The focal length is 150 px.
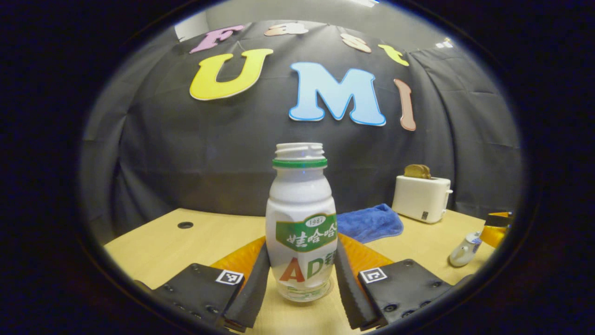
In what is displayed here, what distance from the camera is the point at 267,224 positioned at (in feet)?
0.328

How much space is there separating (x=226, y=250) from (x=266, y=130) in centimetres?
42.0

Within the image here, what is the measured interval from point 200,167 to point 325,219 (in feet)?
1.713

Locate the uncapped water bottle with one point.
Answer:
[301,209]

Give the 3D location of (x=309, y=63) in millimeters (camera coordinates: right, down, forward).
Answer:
(51, -501, 455)

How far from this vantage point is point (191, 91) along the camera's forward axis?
413 mm

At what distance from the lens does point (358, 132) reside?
502mm

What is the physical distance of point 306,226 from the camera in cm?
8.5

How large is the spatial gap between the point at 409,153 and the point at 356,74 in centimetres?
47.2

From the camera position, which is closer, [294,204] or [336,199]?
[294,204]

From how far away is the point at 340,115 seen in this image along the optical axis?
1.595 feet

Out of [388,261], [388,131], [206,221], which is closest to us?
[388,261]

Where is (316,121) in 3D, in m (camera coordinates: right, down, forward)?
(0.067, -0.195, 0.481)

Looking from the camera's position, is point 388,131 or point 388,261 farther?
point 388,131

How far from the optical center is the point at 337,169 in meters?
0.506

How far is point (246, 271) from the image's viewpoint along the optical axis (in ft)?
0.241

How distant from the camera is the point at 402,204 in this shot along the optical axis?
45.7cm

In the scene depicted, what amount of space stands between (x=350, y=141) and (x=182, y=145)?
63.2 centimetres
